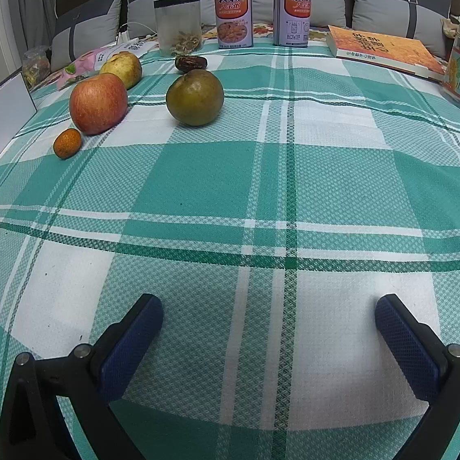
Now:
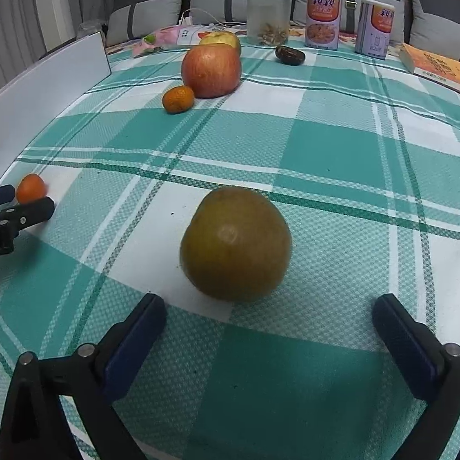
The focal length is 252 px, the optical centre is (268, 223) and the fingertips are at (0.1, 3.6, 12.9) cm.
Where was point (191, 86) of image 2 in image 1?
[78, 126]
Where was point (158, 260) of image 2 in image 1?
[38, 320]
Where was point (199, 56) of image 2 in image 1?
[77, 95]
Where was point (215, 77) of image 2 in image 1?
[94, 113]
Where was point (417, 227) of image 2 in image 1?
[281, 265]
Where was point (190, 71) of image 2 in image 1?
[74, 112]
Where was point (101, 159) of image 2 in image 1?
[9, 218]
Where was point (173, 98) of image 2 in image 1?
[59, 145]
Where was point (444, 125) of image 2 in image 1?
[361, 111]
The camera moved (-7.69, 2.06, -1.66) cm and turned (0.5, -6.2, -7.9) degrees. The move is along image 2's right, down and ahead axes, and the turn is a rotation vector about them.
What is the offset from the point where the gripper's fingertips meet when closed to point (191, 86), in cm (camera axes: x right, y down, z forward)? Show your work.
In image 1: (78, 126)
Lens distortion: too large to triangulate
Depth by eye ≈ 22.3 cm
Right of the camera ≈ -7.9 cm
Down from the camera ≈ -14.1 cm
Offset = (right, down, depth) − fingertips = (-7.9, -14.1, 22.3) − (0.1, 3.6, 12.9) = (-8.0, -17.7, 9.4) cm
Would closing now pinch that exact spot? no
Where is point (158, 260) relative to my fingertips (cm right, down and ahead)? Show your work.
In image 1: (38, 320)
Lens distortion: too large to triangulate
Depth by eye ≈ 12.6 cm
Right of the camera ≈ -5.9 cm
Down from the camera ≈ 2.0 cm
Offset = (right, down, depth) − fingertips = (-5.9, 2.0, 12.6) − (0.1, 3.6, 12.9) = (-6.0, -1.6, -0.3) cm
Would closing now pinch that exact spot? no
